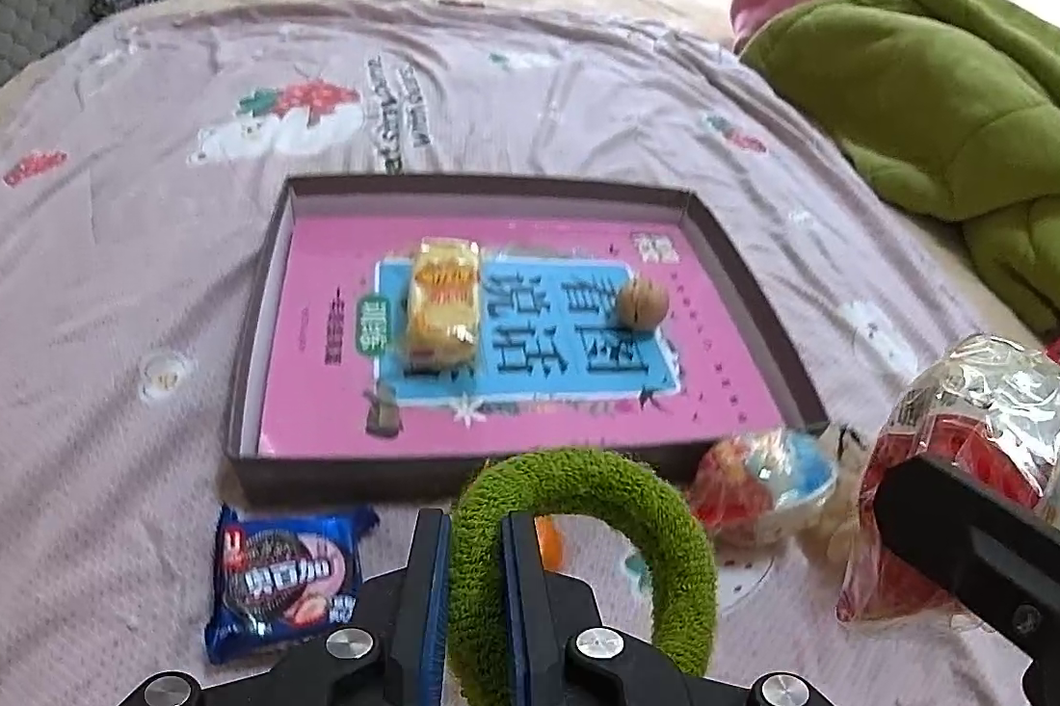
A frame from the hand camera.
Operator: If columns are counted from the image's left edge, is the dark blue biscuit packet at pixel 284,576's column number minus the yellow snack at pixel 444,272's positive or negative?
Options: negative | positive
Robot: negative
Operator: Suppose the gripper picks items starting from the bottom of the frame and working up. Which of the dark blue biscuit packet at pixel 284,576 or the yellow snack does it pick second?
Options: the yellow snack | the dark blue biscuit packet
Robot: the yellow snack
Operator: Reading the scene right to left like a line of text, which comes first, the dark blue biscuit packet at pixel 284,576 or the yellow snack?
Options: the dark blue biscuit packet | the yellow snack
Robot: the yellow snack
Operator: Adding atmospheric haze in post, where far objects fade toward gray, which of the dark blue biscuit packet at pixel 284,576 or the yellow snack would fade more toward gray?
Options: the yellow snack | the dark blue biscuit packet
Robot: the yellow snack
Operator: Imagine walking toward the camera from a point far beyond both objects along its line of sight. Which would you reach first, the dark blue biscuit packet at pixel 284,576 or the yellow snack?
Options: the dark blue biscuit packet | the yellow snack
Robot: the yellow snack
